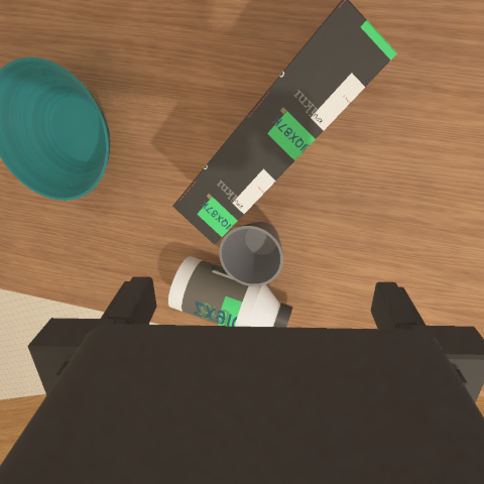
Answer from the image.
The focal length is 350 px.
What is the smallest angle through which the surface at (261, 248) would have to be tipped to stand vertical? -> 89°.
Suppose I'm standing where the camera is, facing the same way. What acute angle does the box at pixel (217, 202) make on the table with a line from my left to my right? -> 49°.
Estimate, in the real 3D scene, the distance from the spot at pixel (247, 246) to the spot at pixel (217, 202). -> 0.125 meters.
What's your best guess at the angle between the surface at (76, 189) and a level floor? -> 59°.
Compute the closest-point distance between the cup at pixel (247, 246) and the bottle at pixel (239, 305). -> 0.008 meters.
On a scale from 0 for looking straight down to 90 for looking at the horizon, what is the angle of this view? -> 27°.
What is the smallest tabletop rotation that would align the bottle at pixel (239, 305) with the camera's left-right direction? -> 14°.
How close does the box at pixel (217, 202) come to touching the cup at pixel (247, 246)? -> 0.004 meters.
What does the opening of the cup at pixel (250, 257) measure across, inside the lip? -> 0.058 meters.
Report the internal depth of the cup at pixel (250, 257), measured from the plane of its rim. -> 0.046 meters.
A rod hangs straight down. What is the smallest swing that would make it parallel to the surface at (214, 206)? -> 90°.
